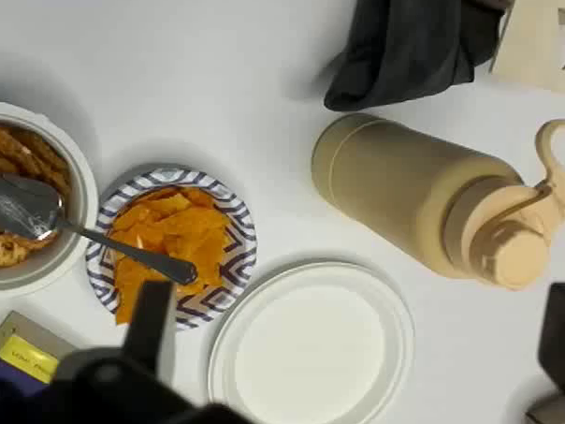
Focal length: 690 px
Is the camera more than 15 inches away from the white plate located at (311, 357)? (yes/no)
Answer:
yes
Could you check which is nearer to the camera, the tan bottle located at (409, 186) or the surface at (308, 255)?
Answer:
the tan bottle located at (409, 186)
The surface at (419, 399) — depth (inches)?
Answer:
30.7 inches
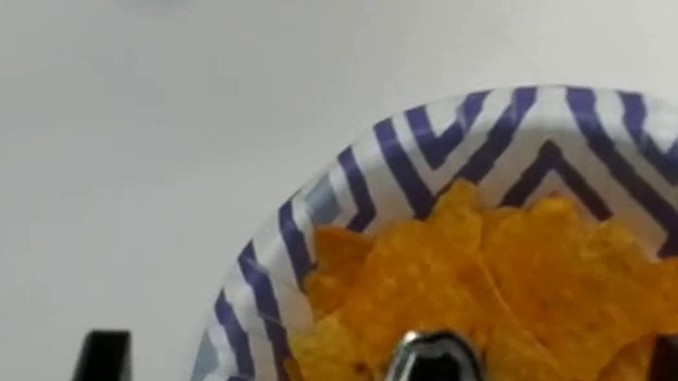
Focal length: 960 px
Is the camera more than 6 inches away from the surface at (677, 116)? (yes/no)
Answer:
yes
Could you check which is nearer to the camera, the surface at (400, 18) or the surface at (301, 373)?
Answer:
the surface at (301, 373)
The surface at (677, 290) — depth (inches)?
Answer:
8.5 inches
